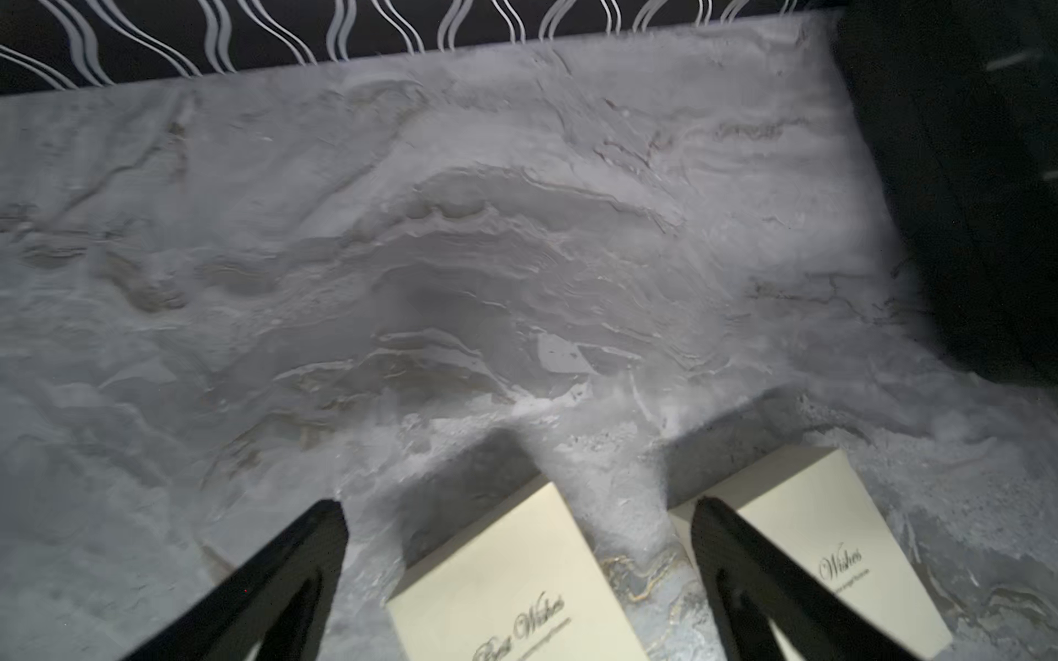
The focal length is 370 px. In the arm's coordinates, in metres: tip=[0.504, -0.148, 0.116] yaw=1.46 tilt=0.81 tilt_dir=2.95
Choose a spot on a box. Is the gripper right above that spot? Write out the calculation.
Box: at (508, 595)
Going straight down, the gripper lands at: (505, 486)
Gap right in the image ≈ 0.001 m
Gap up in the image ≈ -0.036 m
Image right, in the arm's axes = (cos(yaw), sin(yaw)) = (cos(1.46), sin(1.46)) = (0.111, 0.994)
Image up, in the arm's axes = (-sin(yaw), cos(yaw)) = (-0.994, 0.111)
Move = gap right × image right + gap up × image up = 0.001 × (0.111, 0.994) + (-0.036) × (-0.994, 0.111) = (0.036, -0.003) m
Goal = tip + move = (0.504, -0.148) + (0.036, -0.003) = (0.540, -0.151) m
Length of the move = √(0.036² + (-0.003)²) = 0.036 m
Lined up (within 0.02 m)? 0.036 ≥ 0.02, so no
